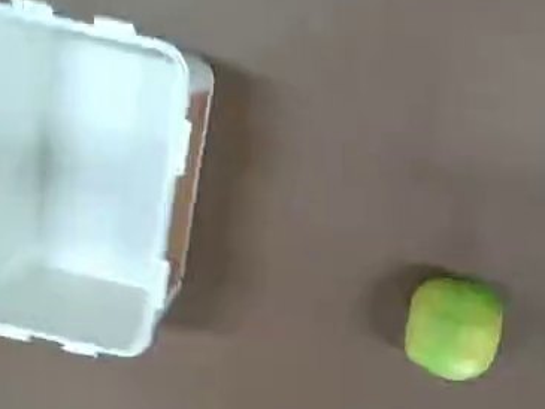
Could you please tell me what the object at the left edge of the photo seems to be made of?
It seems to be made of plastic.
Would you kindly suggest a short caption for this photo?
Green apple beside a white container
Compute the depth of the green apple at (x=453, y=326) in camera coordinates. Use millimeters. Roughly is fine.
421
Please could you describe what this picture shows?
A white, open container sits at the left on a plain brownish surface, with a green apple at the lower right.
